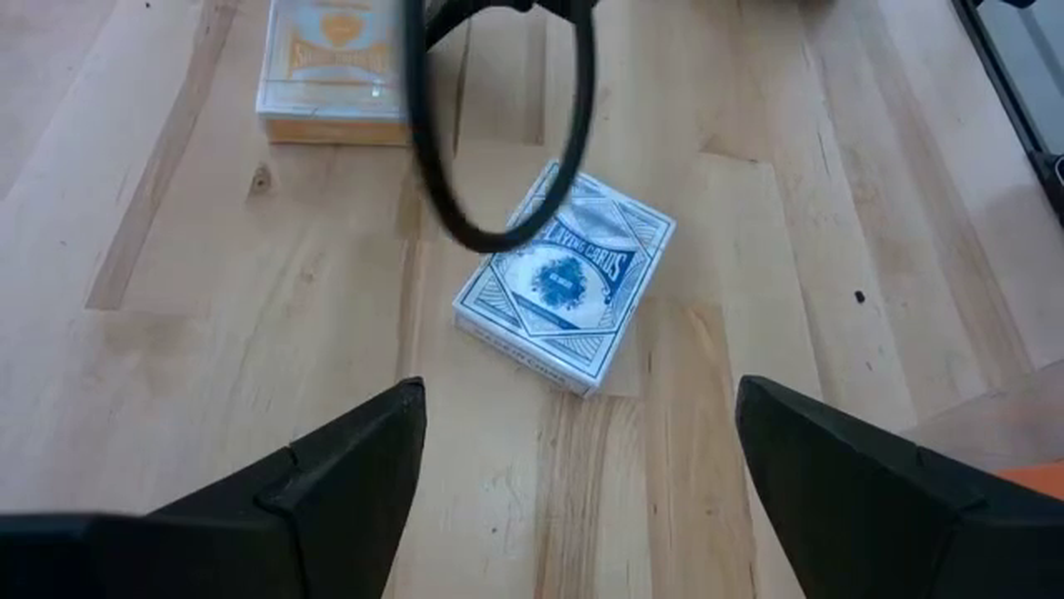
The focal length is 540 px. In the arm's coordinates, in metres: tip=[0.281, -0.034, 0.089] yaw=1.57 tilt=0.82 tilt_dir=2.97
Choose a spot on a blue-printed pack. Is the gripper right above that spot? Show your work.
Blue-printed pack: at (549, 298)
Spot straight below the gripper: (514, 477)
Error right in the image ~ 0.011 m
Error up in the image ~ 0.067 m
Image right, in the arm's axes = (cos(yaw), sin(yaw)) = (cos(1.57), sin(1.57)) = (0.001, 1.000)
Image up, in the arm's axes = (-sin(yaw), cos(yaw)) = (-1.000, 0.001)
Move = error right * image right + error up * image up = 0.011 * (0.001, 1.000) + 0.067 * (-1.000, 0.001) = (-0.067, 0.011) m
New position = tip + move = (0.281, -0.034) + (-0.067, 0.011) = (0.214, -0.023) m
Length of the move = sqrt((-0.067)**2 + 0.011**2) = 0.068 m
Lined up (within 0.02 m)? 0.068 >= 0.02, so no
